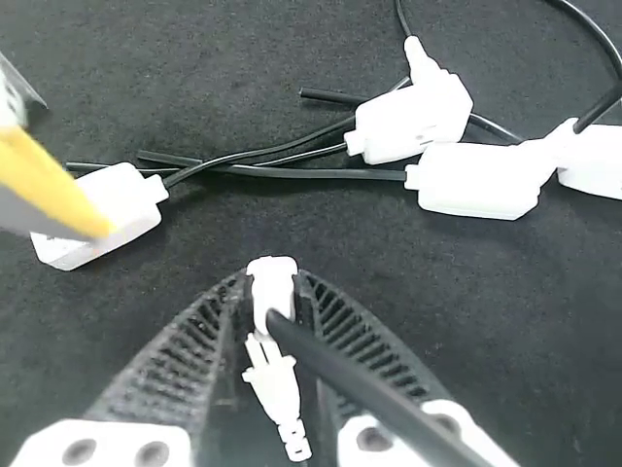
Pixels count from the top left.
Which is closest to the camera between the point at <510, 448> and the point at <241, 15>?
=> Looking at the point at <510, 448> and the point at <241, 15>, what sits nearer the lens is the point at <510, 448>.
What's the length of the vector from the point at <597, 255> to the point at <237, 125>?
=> Going straight from the point at <597, 255> to the point at <237, 125> covers 18.2cm.
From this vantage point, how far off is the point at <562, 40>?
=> The z-distance from the camera to the point at <562, 40> is 24.5cm.
